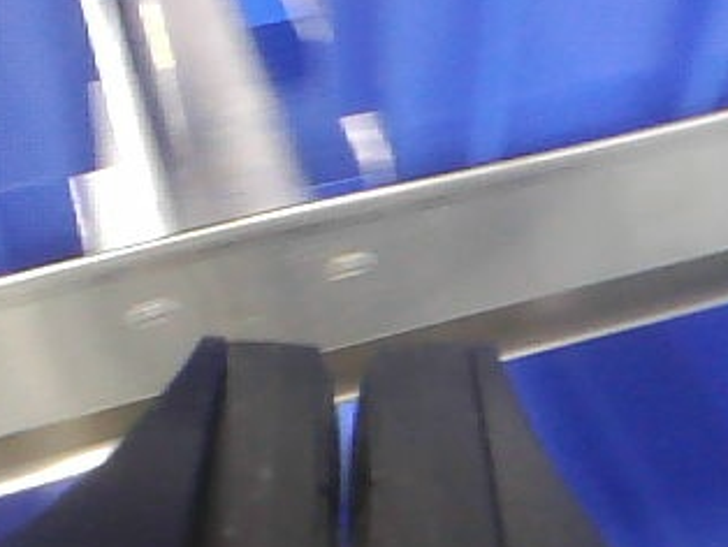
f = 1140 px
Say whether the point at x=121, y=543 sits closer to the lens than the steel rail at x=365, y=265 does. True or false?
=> true
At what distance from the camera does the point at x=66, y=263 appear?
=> It's 299 mm away.
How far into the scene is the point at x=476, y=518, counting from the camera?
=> The camera is 91 mm from the point at x=476, y=518.
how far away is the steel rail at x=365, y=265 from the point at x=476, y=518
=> roughly 244 mm
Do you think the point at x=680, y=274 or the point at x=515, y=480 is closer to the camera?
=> The point at x=515, y=480 is nearer the lens.
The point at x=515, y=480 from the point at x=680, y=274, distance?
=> It comes to 305 mm.
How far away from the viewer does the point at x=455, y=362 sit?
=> Approximately 113 mm.
